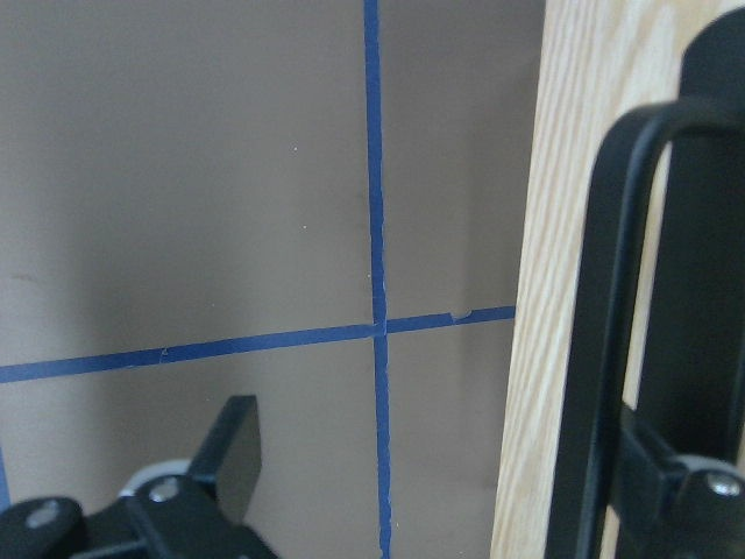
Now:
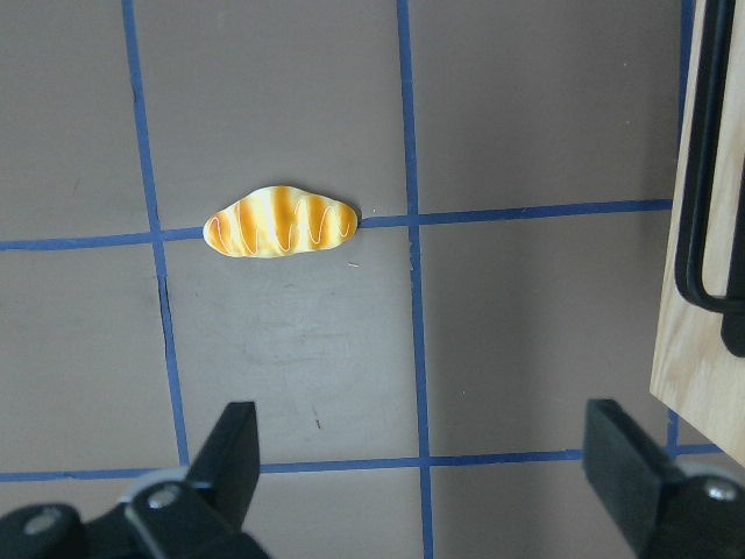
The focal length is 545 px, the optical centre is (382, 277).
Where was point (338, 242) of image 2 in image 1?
out of view
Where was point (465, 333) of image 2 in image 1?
hidden
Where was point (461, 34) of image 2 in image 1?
[33, 87]
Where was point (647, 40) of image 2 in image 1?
[324, 117]
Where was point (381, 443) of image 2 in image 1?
out of view
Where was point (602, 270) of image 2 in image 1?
[284, 421]
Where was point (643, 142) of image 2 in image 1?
[327, 253]
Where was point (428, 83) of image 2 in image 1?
out of view
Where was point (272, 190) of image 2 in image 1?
out of view
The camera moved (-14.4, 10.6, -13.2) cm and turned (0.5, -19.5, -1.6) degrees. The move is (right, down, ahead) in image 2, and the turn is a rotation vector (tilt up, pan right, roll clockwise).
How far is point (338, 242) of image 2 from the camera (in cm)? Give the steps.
Same point in image 1: out of view, so can't triangulate
Depth by eye: about 48.0 cm
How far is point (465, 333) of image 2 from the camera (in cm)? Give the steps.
Same point in image 1: hidden, so can't triangulate
Depth by eye: about 51.4 cm
